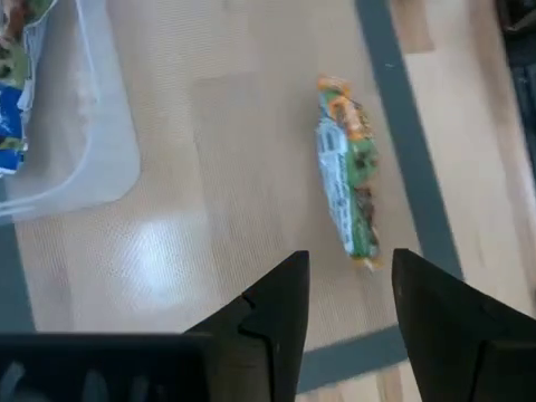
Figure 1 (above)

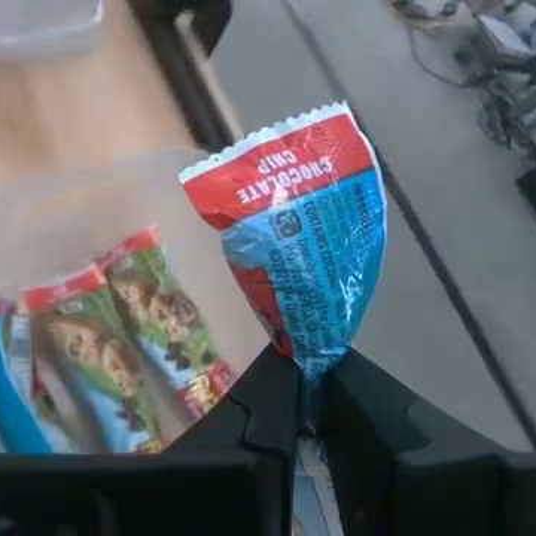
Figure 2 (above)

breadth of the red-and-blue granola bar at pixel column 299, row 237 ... 1 inch
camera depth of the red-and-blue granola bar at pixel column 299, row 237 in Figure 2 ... 3 inches
